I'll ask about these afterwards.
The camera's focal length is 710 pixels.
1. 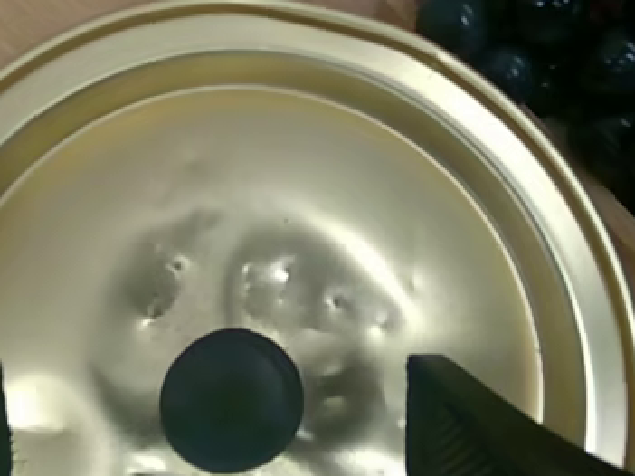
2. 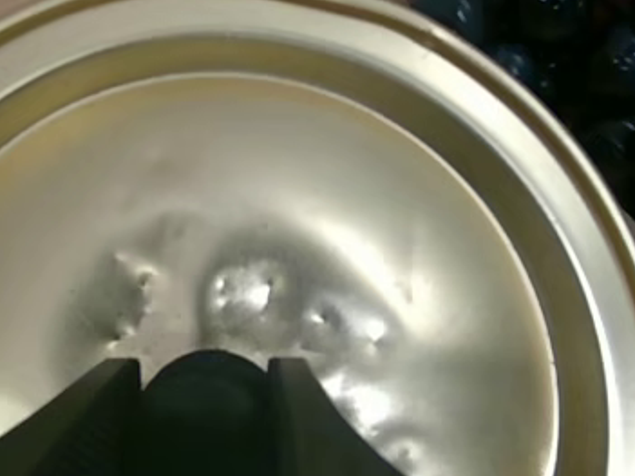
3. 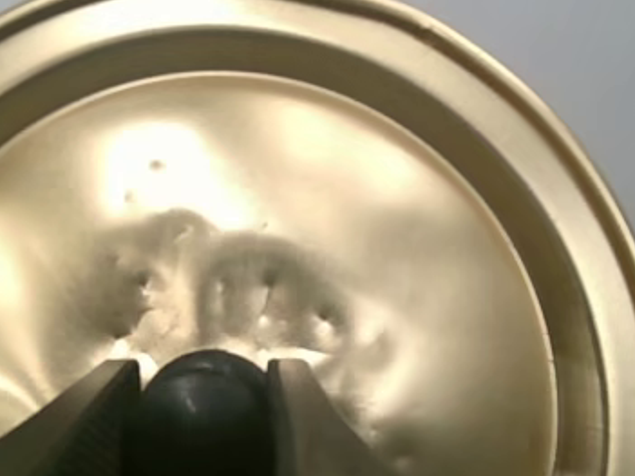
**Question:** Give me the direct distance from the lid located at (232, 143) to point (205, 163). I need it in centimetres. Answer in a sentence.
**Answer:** The distance from the lid located at (232, 143) to point (205, 163) is 0.7 centimetres.

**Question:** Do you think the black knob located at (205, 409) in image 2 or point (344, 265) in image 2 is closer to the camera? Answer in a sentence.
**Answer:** Of point (344, 265) in image 2 and the black knob located at (205, 409) in image 2, the one nearer the lens is the black knob located at (205, 409) in image 2.

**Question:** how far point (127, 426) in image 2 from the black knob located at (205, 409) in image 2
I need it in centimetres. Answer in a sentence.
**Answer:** The vector from point (127, 426) in image 2 to the black knob located at (205, 409) in image 2 has a length of 1.3 centimetres.

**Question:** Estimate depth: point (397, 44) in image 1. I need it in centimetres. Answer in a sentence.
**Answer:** The range from the camera to point (397, 44) in image 1 is 15.4 centimetres.

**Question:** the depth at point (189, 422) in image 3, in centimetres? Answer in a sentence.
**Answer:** The distance from the camera to point (189, 422) in image 3 is 11.4 centimetres.

